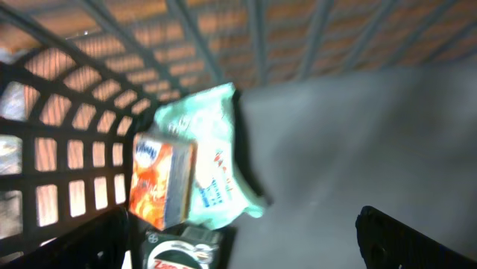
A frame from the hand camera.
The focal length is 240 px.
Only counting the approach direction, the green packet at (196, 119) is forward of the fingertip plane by 5.1 inches.
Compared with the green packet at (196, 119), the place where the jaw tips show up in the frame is lower.
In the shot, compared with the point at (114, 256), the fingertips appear higher.
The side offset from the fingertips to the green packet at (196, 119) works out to 1.5 inches left.
